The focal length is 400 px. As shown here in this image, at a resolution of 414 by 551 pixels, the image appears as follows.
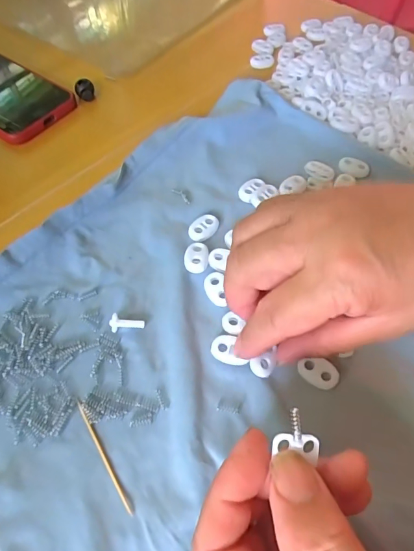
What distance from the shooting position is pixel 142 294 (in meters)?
0.243

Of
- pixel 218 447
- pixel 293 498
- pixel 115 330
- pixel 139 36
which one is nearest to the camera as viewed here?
pixel 293 498

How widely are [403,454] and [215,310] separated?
121 millimetres

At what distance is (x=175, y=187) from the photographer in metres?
0.286

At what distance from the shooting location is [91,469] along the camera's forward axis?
0.193 metres

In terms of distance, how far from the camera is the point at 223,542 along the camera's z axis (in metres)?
0.132

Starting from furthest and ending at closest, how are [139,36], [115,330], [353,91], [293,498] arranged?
[139,36] → [353,91] → [115,330] → [293,498]

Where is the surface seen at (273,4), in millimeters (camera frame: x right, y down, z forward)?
(76, -312, 460)

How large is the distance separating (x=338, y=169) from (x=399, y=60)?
6.38 inches

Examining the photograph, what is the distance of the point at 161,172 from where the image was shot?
29.2 cm

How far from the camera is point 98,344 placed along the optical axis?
0.225 metres

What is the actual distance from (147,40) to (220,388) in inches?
26.44

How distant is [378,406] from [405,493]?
4.0 cm

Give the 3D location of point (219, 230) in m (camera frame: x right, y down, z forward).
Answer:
(0.008, -0.030, 0.266)

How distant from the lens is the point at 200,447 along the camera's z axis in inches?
7.72

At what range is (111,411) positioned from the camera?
0.676 feet

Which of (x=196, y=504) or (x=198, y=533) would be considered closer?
(x=198, y=533)

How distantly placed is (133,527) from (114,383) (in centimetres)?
6.7

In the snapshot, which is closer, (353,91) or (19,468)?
(19,468)

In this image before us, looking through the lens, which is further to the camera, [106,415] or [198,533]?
[106,415]

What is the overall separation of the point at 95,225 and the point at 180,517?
0.180 m

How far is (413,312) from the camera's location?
17.1 cm

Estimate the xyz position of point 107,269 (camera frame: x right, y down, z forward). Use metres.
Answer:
(-0.063, -0.004, 0.252)
